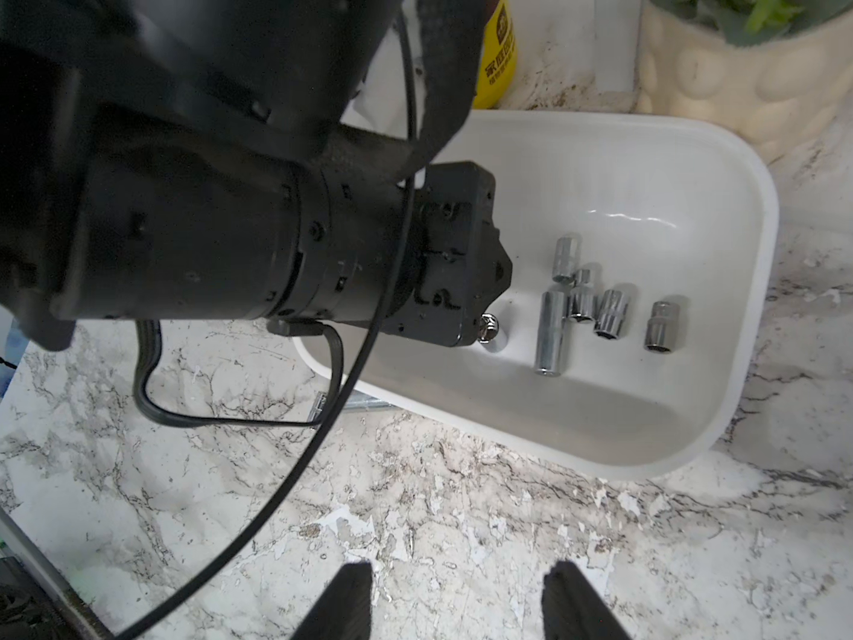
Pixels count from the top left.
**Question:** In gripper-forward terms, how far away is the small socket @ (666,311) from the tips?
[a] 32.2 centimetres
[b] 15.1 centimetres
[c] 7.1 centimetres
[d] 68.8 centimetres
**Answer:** [b] 15.1 centimetres

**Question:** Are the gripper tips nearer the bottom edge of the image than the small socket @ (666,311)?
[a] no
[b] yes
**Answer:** [b] yes

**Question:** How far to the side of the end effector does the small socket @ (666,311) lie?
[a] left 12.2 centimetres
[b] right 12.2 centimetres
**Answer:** [b] right 12.2 centimetres

